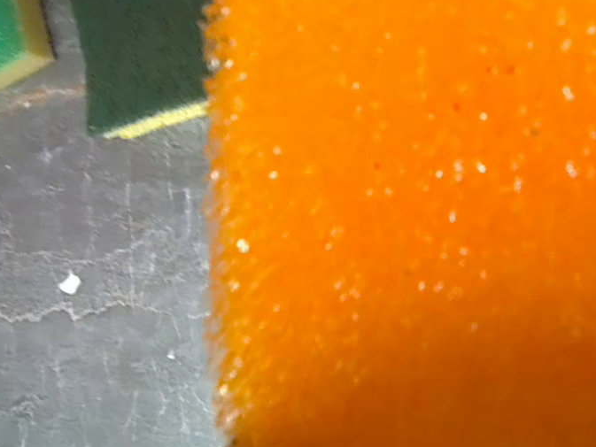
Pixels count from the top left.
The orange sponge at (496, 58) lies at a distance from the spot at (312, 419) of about 4.8 centimetres.
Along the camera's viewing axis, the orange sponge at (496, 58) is 6.3 centimetres out.
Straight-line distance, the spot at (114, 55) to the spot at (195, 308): 9.4 centimetres.
